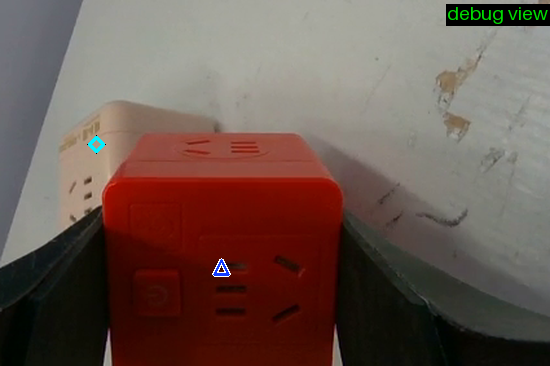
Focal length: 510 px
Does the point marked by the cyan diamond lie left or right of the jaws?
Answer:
left
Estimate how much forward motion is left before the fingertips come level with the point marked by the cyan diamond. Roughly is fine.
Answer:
about 0.05 meters
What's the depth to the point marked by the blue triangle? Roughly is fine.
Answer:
about 0.12 meters
